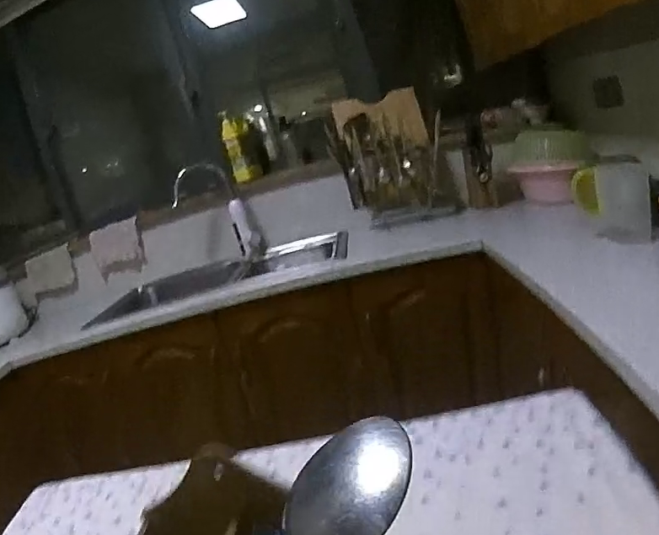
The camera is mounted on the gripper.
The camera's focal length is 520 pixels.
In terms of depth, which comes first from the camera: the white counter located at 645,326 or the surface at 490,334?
white counter located at 645,326
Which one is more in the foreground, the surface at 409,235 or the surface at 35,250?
surface at 409,235
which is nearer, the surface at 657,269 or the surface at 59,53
surface at 657,269
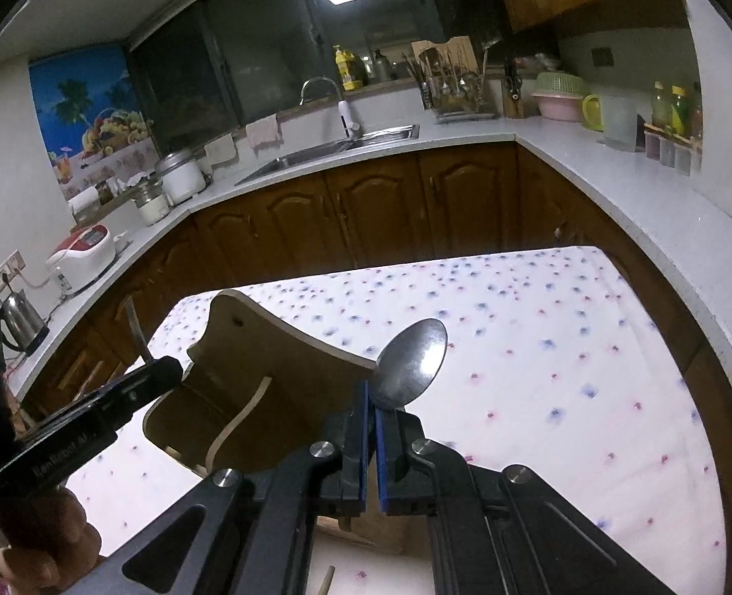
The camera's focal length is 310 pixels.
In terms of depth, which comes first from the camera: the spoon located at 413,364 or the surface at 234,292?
spoon located at 413,364
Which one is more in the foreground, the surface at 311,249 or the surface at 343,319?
surface at 343,319
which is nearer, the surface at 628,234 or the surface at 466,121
surface at 628,234
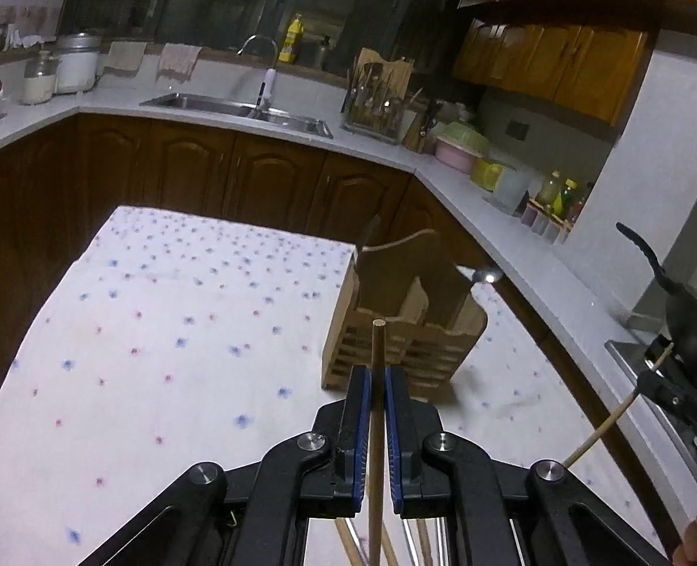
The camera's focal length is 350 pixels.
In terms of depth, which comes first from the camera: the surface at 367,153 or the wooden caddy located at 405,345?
wooden caddy located at 405,345
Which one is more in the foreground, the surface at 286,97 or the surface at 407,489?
surface at 407,489
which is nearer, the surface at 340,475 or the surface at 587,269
surface at 340,475
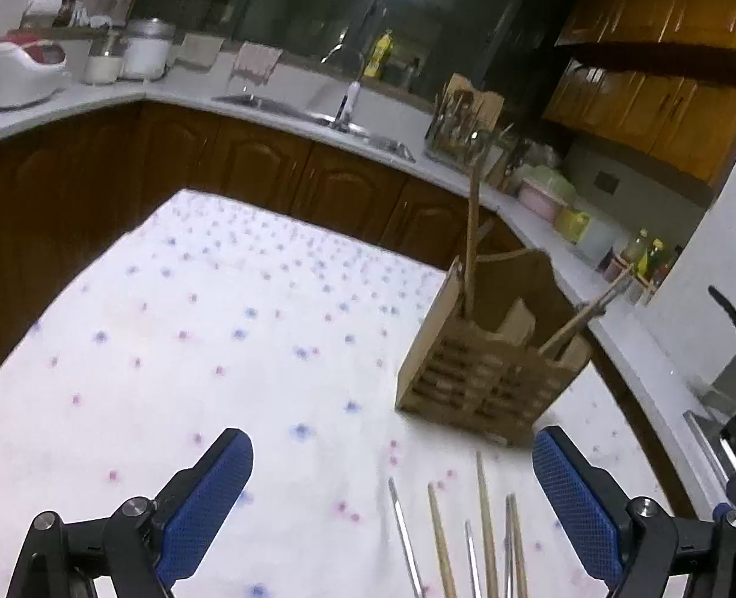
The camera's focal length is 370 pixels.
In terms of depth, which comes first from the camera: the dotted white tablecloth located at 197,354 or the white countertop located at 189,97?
dotted white tablecloth
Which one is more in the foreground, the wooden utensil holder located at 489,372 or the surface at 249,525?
surface at 249,525
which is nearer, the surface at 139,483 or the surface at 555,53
surface at 139,483
